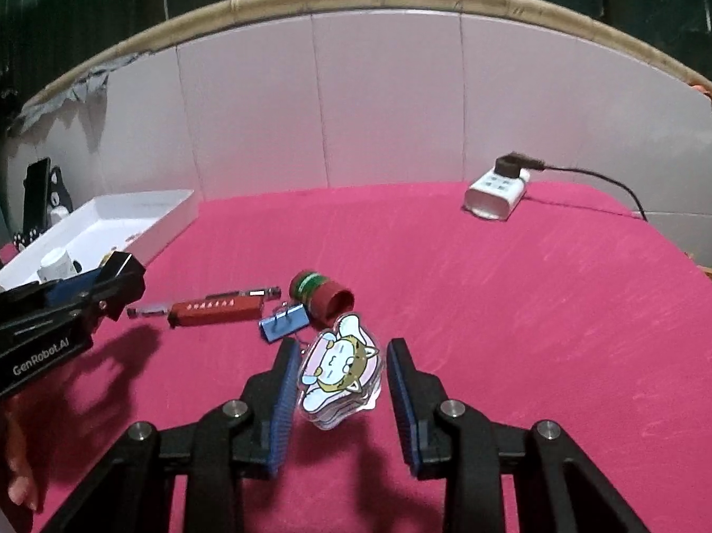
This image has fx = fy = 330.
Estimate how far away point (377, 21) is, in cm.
32.9
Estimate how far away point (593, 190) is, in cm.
39.2
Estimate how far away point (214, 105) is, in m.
0.389
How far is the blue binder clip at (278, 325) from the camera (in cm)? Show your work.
Actual span ≈ 3.4 cm
Opposite edges: (262, 334), (306, 312)
Apparent span = √((306 − 262)² + (334 − 312)²) = 49 px
Depth = focal length × actual span ÷ apparent span = 330 × 3.4 ÷ 49 = 22.9 cm
